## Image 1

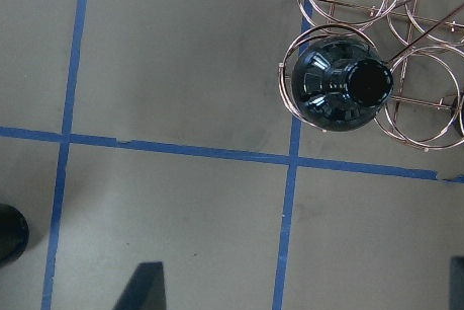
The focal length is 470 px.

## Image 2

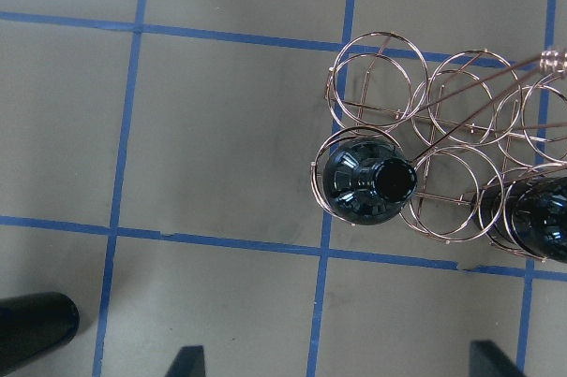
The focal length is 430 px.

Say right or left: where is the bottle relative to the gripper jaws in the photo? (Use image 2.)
right
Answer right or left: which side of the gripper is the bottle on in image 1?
right
